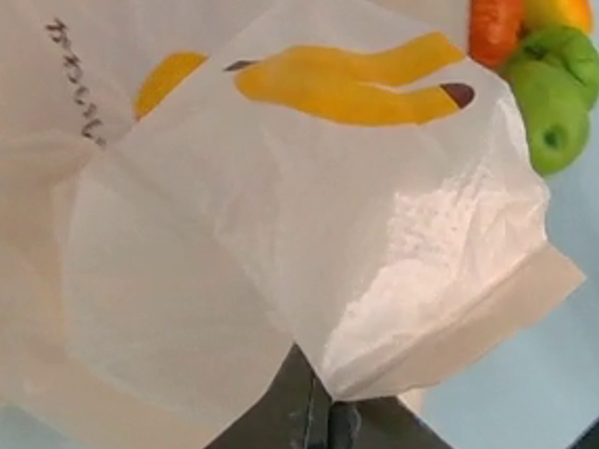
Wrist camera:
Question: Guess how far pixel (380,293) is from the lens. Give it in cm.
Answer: 10.6 centimeters

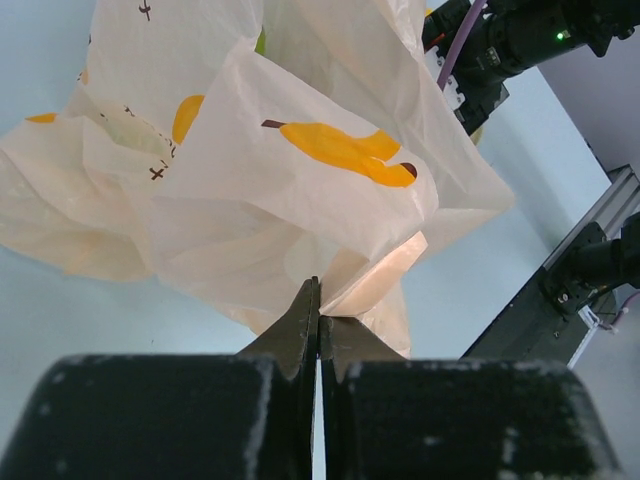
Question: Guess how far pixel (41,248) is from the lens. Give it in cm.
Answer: 30.0 centimeters

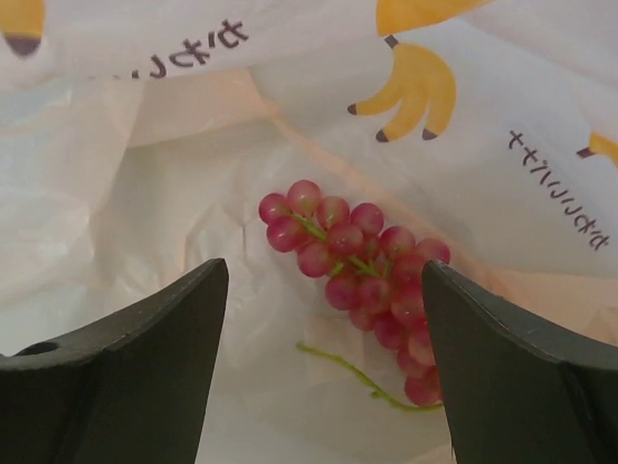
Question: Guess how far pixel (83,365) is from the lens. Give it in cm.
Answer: 6.8 centimeters

